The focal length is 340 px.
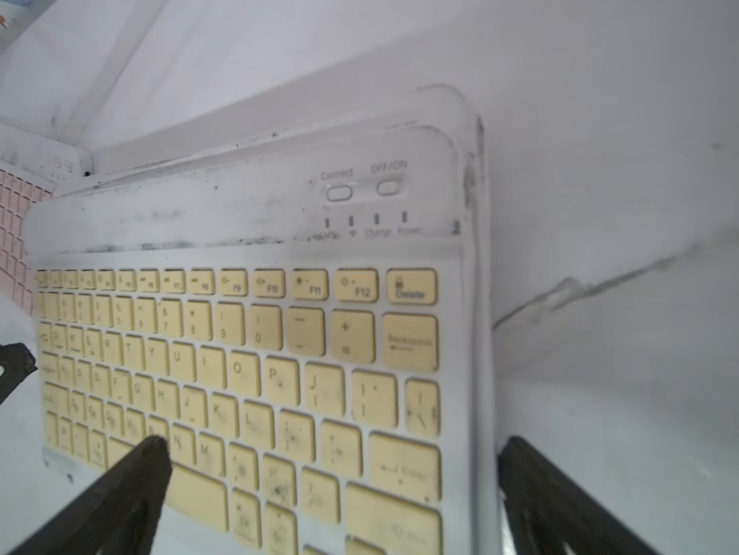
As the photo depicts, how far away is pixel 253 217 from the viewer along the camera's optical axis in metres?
0.11

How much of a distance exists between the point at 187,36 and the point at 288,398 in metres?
0.18

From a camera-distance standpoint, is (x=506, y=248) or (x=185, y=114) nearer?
(x=506, y=248)

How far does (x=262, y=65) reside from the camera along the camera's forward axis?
0.498ft

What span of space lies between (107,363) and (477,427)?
162mm

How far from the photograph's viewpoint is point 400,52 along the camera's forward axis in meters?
0.13

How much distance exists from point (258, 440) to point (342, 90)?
0.13 m

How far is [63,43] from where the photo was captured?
0.21 meters

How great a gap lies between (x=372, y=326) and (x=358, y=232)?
0.03m

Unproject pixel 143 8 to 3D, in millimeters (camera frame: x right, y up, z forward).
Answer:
(-133, 146, 180)

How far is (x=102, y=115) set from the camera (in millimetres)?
199

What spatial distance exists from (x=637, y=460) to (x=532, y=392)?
31mm

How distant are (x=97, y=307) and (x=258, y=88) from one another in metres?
0.12

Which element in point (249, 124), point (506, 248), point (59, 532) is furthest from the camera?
point (249, 124)

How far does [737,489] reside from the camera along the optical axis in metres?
0.11

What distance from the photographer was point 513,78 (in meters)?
0.12

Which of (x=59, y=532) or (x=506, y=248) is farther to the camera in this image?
(x=506, y=248)

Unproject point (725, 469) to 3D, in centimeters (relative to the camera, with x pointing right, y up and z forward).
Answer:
(9.7, -4.9, 10.8)

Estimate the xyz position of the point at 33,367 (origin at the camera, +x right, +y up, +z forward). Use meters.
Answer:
(-0.200, -0.050, 0.182)

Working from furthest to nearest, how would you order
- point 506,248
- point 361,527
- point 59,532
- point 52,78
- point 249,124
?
1. point 52,78
2. point 249,124
3. point 506,248
4. point 361,527
5. point 59,532

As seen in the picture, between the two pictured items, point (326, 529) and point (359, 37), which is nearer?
point (326, 529)

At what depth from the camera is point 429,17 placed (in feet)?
0.41

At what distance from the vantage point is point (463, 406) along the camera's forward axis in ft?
0.29
